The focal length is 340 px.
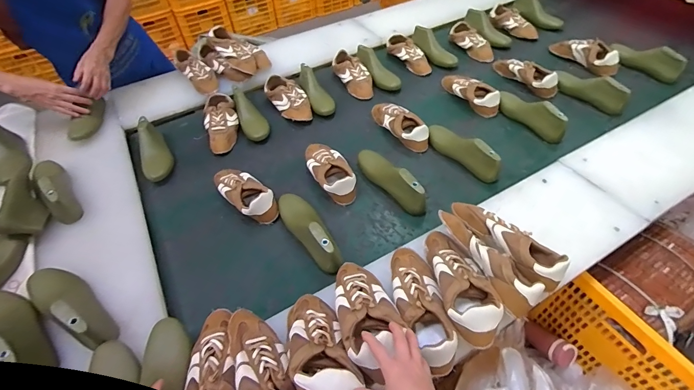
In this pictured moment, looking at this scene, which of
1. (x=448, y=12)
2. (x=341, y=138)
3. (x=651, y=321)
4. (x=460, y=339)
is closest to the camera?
(x=460, y=339)

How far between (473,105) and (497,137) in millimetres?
141

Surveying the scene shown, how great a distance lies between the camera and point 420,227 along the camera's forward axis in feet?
2.83

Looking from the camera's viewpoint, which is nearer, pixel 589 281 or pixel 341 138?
pixel 589 281

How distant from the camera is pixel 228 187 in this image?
90.0 cm

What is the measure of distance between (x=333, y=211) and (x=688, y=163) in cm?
94.5

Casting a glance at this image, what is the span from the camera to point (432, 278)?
682 millimetres

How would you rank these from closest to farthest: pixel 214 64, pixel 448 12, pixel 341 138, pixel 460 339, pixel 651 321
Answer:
pixel 460 339 < pixel 651 321 < pixel 341 138 < pixel 214 64 < pixel 448 12

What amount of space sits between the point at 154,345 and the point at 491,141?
100.6cm

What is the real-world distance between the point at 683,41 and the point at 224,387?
2.05 meters

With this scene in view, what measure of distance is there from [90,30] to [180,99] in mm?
303

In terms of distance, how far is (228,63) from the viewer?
1.20 metres

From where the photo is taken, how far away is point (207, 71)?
4.007 feet

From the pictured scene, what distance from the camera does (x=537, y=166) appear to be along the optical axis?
954 mm

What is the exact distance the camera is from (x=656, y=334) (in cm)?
73.3

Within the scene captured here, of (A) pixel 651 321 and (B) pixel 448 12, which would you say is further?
(B) pixel 448 12

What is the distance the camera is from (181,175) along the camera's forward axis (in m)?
1.01

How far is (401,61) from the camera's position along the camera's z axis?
4.463 feet

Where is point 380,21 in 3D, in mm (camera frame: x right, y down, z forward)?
(151, -782, 1548)

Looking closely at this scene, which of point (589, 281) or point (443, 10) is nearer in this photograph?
point (589, 281)

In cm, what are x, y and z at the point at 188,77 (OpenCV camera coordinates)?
(-54.8, -40.8, 119.0)

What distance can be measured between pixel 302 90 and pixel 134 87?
22.78 inches

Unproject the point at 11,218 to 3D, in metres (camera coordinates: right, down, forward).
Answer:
(-0.760, 0.053, 0.778)
